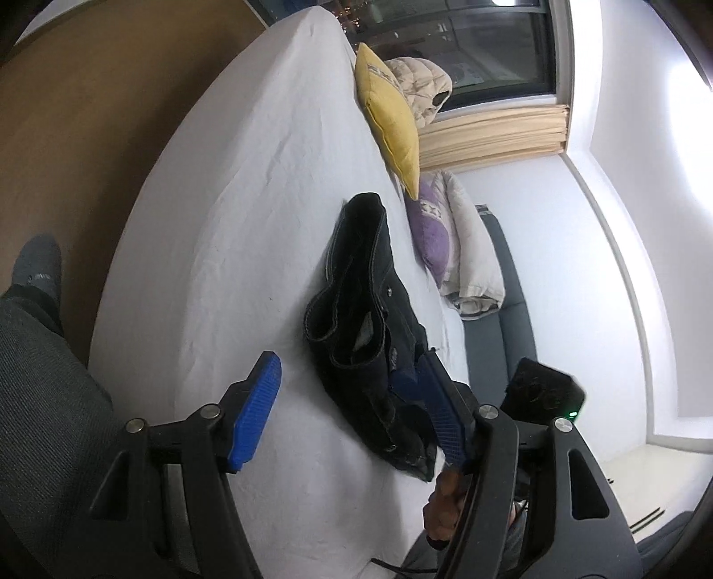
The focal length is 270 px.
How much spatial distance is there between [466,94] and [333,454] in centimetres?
303.7

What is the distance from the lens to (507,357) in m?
1.771

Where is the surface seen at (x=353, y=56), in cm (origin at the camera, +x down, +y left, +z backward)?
(-84.9, -0.5, -74.5)

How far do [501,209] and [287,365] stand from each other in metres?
2.743

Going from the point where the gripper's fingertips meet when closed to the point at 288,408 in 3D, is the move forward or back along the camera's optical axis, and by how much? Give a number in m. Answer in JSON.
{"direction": "forward", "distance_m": 0.024}

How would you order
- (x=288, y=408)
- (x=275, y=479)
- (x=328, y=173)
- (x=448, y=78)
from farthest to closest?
(x=448, y=78) > (x=328, y=173) > (x=288, y=408) > (x=275, y=479)

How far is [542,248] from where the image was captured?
200.8 cm

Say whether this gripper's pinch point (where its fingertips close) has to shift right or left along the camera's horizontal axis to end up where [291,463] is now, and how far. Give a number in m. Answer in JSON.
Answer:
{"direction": "left", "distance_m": 0.037}

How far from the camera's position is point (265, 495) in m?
0.113

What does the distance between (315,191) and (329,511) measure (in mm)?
282

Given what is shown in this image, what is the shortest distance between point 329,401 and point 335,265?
4.41 inches

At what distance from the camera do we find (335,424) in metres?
0.199

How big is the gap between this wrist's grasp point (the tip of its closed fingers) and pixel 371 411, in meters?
0.091

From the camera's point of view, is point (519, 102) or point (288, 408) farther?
point (519, 102)

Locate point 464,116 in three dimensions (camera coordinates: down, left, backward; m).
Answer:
(-1.588, -1.030, -2.035)

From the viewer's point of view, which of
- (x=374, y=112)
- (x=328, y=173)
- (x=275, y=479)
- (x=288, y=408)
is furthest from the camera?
(x=374, y=112)

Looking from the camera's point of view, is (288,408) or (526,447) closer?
(526,447)

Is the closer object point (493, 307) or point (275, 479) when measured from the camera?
point (275, 479)

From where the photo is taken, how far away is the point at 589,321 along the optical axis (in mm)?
1611

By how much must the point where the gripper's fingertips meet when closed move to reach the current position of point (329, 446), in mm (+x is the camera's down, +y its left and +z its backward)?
(84, 17, -52)

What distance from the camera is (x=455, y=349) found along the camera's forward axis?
5.112 ft

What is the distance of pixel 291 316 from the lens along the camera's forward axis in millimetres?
184

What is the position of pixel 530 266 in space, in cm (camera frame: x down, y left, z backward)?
(-19.0, -152.5, -201.6)

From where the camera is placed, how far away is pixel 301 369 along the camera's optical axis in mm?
178

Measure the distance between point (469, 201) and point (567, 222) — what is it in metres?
1.201

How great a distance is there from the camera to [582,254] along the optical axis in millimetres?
1806

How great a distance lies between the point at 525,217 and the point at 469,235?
3.551ft
